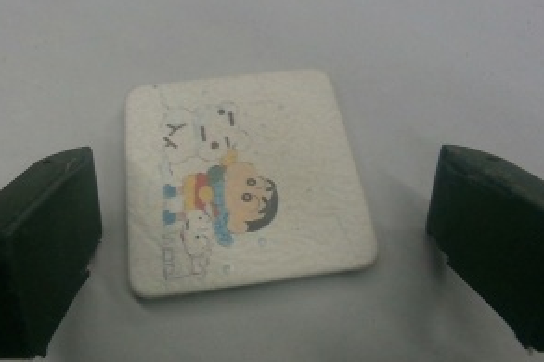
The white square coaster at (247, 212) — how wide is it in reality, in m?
about 0.056 metres

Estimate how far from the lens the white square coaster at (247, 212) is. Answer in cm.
about 9.5 centimetres

